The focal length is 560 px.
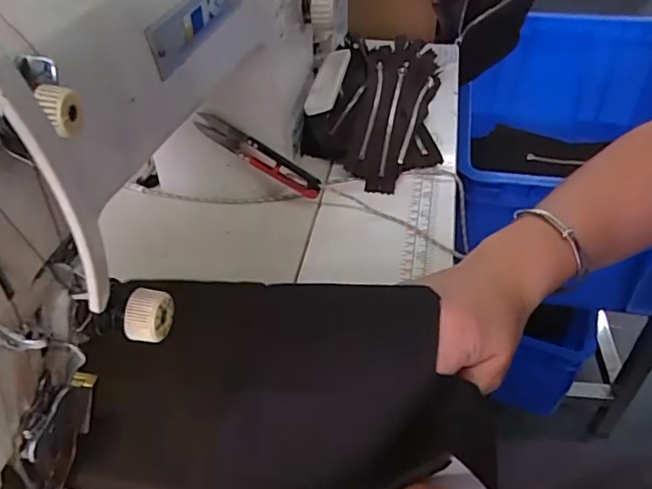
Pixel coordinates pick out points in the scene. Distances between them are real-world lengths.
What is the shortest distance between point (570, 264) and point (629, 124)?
84.0 cm

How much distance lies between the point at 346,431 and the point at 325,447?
13 millimetres

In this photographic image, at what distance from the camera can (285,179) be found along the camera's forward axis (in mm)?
447

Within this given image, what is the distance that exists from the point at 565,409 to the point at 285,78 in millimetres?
905

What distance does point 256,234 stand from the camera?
45.8 cm

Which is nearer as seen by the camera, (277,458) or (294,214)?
(277,458)

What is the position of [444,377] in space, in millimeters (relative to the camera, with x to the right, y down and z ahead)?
(62, 70, 297)

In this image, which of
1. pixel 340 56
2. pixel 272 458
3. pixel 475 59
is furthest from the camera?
pixel 475 59

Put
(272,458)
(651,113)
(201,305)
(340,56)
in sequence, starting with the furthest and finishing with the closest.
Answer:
1. (651,113)
2. (340,56)
3. (201,305)
4. (272,458)

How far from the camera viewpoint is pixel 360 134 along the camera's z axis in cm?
53.5

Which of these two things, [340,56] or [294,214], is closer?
[294,214]

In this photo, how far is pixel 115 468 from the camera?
295 mm

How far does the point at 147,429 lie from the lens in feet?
1.000

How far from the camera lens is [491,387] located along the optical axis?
0.317 m

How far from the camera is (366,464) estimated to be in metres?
0.280

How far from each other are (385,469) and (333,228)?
0.213 m

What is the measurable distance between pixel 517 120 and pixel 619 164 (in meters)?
0.647

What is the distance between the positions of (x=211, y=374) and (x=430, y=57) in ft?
1.500

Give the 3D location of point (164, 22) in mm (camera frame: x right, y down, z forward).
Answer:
(-73, -100, 253)

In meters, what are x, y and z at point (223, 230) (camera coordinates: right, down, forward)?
(-0.084, -0.011, 0.458)

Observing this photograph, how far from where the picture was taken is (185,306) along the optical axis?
0.357 metres

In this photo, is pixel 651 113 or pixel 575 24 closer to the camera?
pixel 575 24

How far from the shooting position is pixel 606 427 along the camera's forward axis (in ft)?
3.564
